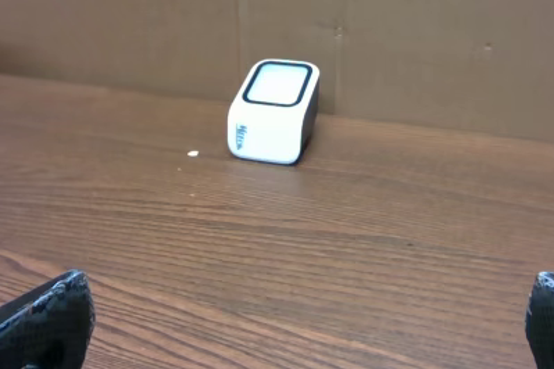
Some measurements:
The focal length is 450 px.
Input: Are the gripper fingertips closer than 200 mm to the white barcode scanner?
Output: No.
